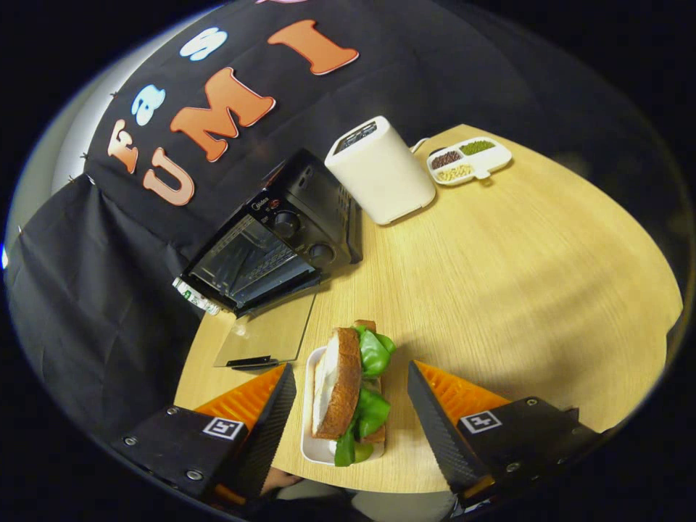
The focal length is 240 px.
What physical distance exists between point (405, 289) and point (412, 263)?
0.148ft

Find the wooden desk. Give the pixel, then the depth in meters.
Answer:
(512,290), 0.196 meters

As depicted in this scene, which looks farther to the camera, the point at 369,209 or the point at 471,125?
the point at 471,125

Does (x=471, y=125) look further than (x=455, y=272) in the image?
Yes

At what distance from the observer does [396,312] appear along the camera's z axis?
274 mm

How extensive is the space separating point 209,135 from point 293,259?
64.5cm

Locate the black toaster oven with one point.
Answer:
(272,243)

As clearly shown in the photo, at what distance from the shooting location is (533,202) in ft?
0.765

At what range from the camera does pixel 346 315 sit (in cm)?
31.9

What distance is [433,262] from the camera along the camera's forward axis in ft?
0.943

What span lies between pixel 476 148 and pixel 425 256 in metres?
0.283

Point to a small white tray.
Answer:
(313, 449)

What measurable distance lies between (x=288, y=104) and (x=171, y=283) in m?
1.082

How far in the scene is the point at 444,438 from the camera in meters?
0.062

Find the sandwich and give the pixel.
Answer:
[349, 391]

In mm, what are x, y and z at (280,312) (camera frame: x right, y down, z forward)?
(-127, 109, 423)

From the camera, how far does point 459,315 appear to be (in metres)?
0.220

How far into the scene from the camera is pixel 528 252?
20.7 centimetres

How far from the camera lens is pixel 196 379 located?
511 mm

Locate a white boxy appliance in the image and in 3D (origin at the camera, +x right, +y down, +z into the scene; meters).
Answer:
(380, 171), at (0.046, -0.145, 0.312)

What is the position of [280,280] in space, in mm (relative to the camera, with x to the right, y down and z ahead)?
(-126, 42, 428)

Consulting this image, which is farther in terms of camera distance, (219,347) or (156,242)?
(156,242)
